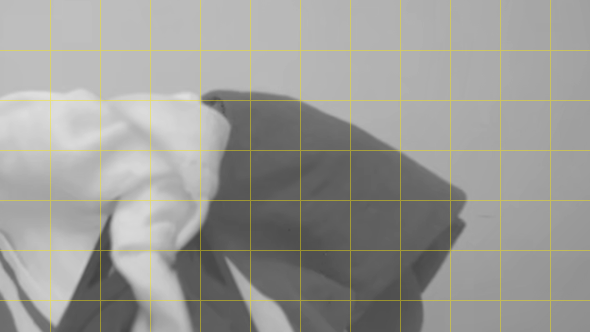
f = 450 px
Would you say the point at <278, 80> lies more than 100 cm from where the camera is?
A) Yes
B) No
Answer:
B) No
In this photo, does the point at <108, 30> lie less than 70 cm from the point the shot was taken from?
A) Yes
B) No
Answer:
A) Yes
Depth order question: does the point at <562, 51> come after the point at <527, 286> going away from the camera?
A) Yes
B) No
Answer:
B) No
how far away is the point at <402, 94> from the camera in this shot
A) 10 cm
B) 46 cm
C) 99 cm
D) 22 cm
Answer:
B) 46 cm
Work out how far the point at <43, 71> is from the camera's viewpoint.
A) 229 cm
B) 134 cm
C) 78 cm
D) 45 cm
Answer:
D) 45 cm
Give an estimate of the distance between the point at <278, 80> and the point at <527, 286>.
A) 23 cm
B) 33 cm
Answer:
B) 33 cm
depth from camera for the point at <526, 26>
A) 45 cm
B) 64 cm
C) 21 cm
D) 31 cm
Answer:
A) 45 cm
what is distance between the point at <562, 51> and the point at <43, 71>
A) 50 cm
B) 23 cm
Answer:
A) 50 cm
